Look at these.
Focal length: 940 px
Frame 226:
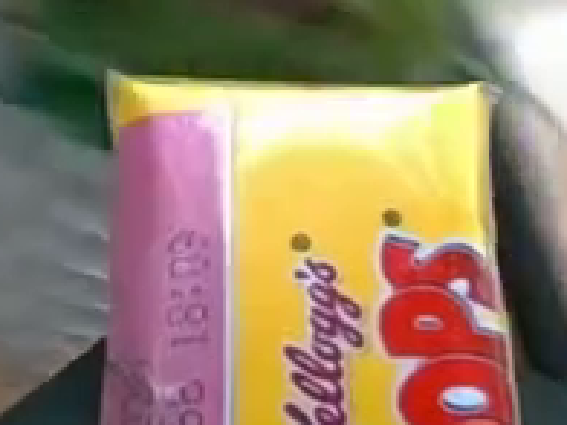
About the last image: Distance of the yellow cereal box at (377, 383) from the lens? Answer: Around 0.078 metres.
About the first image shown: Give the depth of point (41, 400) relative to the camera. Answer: Around 0.083 metres.
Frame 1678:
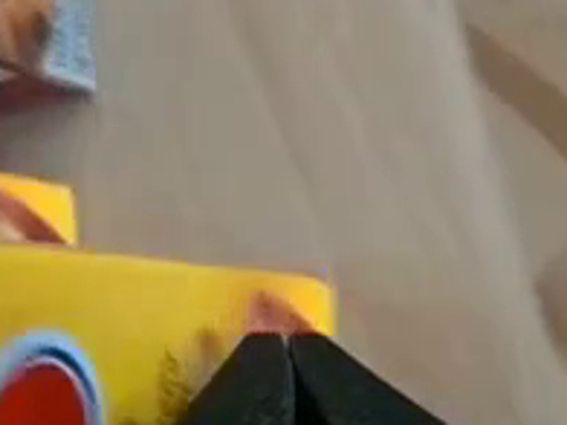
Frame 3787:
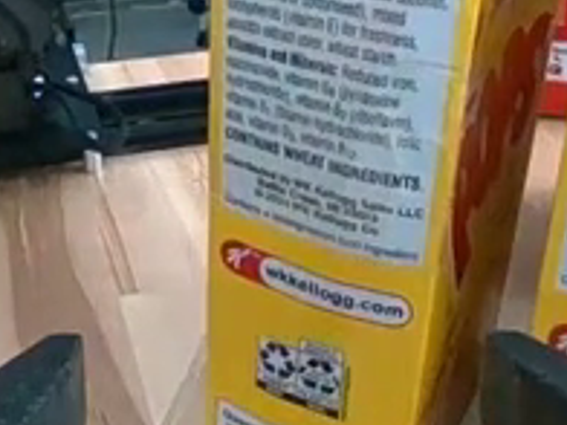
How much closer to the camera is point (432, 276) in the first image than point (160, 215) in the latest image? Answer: 0.507 metres.
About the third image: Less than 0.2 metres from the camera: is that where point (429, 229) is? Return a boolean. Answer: True
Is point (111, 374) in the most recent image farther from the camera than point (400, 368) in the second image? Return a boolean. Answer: True
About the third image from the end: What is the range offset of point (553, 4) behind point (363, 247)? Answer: Around 0.369 metres.
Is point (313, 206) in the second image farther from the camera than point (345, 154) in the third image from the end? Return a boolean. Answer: True
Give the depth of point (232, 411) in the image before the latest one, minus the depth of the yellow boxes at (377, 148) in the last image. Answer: -0.060 metres.
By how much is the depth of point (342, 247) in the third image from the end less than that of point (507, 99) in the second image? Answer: 0.210 metres.
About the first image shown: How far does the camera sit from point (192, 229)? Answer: Around 0.083 metres.
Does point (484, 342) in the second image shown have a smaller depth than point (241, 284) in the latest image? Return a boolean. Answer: True
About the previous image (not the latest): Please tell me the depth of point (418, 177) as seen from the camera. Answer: Around 0.150 metres.
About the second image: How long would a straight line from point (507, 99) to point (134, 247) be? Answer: Around 0.163 metres.
